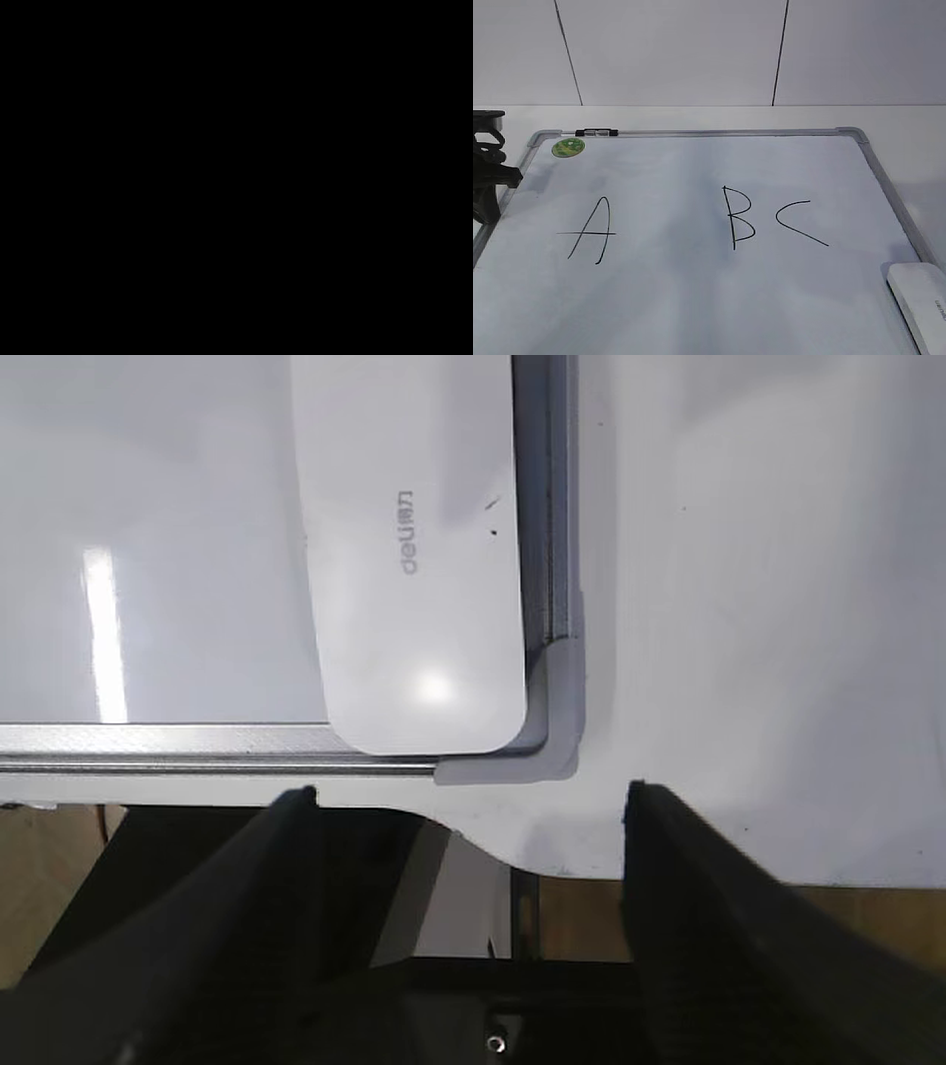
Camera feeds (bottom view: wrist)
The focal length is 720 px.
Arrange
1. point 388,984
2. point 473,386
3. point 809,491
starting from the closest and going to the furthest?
point 473,386 < point 809,491 < point 388,984

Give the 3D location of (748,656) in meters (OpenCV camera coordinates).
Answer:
(0.092, -0.009, 0.247)

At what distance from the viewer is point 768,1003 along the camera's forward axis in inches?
2.63

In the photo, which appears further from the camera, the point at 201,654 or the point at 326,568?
the point at 201,654

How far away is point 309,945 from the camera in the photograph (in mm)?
112

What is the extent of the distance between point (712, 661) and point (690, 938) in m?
0.172

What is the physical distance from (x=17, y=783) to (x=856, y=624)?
302 mm

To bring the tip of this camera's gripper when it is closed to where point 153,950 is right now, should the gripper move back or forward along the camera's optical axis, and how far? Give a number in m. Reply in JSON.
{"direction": "back", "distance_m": 0.047}

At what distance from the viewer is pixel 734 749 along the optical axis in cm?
25.4

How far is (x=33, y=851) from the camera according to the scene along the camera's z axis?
1.207m

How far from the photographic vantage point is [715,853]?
9.3cm

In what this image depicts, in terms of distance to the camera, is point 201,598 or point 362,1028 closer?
point 201,598

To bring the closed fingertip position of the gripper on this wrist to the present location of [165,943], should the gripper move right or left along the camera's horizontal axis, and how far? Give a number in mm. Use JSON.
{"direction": "left", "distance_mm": 31}

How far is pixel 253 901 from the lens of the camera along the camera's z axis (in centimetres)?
8.8

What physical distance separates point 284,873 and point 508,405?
0.143 meters

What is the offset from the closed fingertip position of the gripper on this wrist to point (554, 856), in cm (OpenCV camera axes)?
(3.0, 3.9, 14.8)

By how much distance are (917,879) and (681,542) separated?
0.479 ft

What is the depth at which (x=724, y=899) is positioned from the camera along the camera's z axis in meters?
0.083

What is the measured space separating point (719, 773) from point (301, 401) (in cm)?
18.2

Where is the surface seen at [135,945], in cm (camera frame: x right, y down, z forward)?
(-3.5, 2.7, 7.5)

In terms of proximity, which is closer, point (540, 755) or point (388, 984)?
point (540, 755)

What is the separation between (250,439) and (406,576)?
80 millimetres

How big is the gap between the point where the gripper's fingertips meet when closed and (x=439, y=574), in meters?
0.101

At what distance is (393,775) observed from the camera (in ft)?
0.841

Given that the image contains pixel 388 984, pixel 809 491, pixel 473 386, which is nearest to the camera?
pixel 473 386

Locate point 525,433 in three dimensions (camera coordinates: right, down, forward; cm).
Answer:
(1.5, -7.6, 22.1)

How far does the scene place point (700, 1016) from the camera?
8.7 cm
